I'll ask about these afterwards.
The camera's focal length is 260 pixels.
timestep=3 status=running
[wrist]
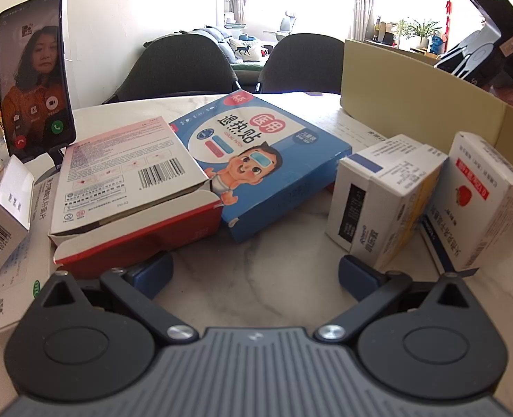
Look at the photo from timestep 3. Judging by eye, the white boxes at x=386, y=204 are 11.4 centimeters from the camera.
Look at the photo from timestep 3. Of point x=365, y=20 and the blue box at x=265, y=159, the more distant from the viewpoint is point x=365, y=20.
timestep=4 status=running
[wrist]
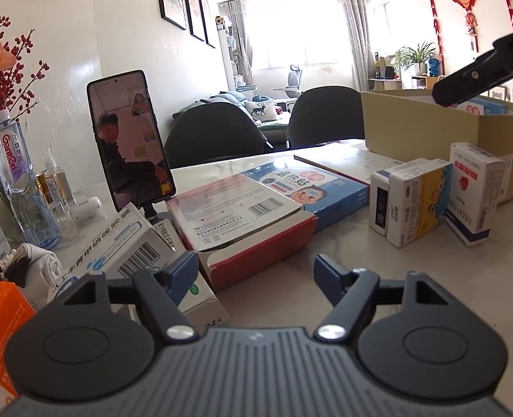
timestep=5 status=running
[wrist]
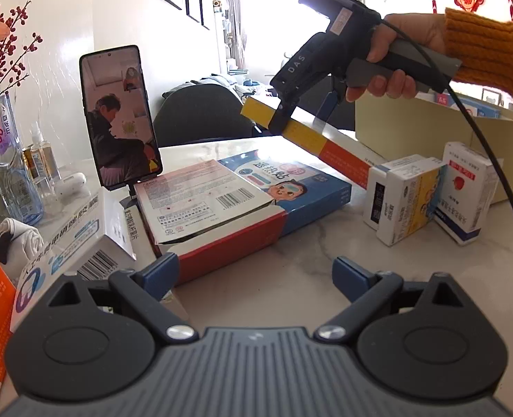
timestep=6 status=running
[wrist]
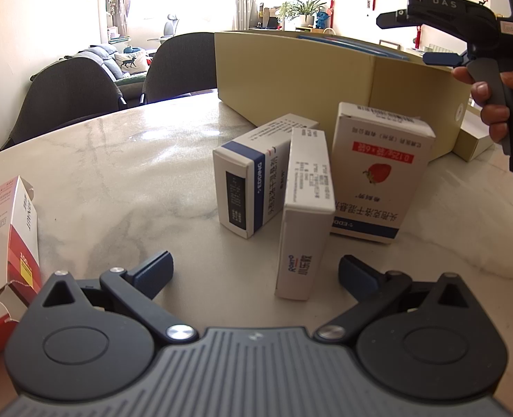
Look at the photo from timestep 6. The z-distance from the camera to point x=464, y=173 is 24.7 centimeters.
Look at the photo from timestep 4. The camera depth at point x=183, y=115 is 109.7 centimeters.
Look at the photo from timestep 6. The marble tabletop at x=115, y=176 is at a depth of 22.5 centimeters.
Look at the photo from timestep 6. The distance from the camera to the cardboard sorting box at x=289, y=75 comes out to 20.2 centimeters.
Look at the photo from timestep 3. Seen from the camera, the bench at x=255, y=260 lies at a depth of 16.1 centimeters.
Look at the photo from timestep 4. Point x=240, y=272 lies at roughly 19.9 centimeters from the camera.
